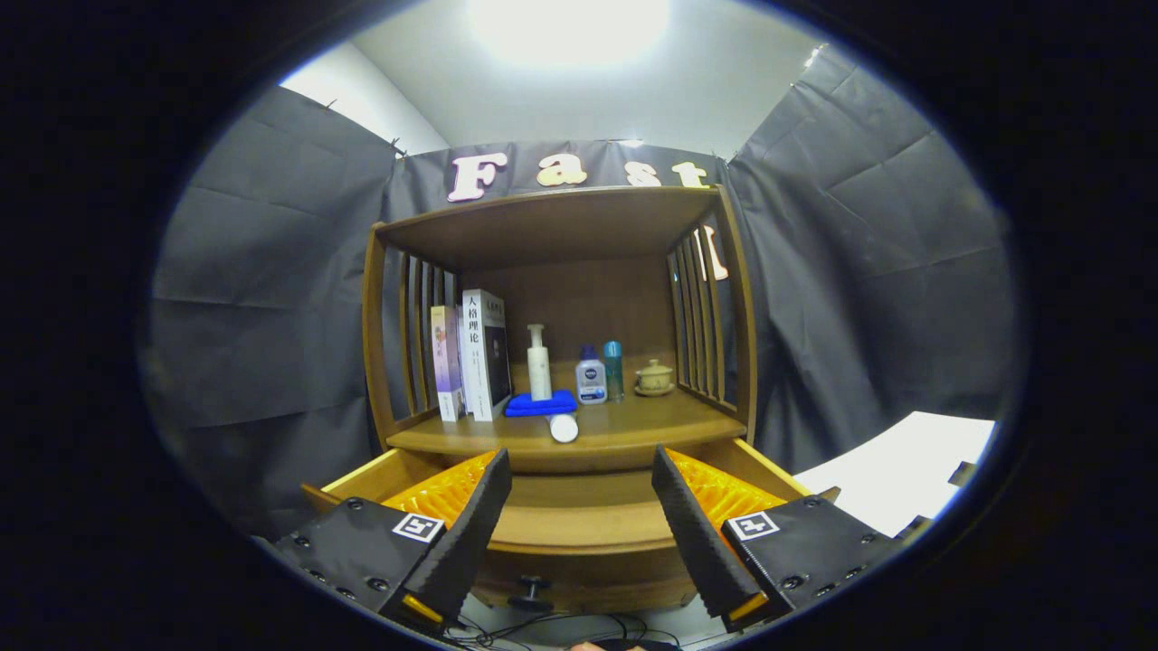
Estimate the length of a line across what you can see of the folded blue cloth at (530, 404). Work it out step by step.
Actual size ≈ 13.2 cm
Edges: (506, 407), (575, 401)
Apparent size = √((575 - 506)² + (407 - 401)²) = 69 px
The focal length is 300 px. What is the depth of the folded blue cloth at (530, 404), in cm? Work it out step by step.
Distance = focal length · actual size / apparent size = 300 · 13.2 / 69 = 57.4 cm
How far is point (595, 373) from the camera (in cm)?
59.4
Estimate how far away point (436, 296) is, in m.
0.60
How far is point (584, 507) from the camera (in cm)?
36.2
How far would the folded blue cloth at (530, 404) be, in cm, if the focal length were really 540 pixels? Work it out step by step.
Distance = focal length · actual size / apparent size = 540 · 13.2 / 69 = 103.3 cm
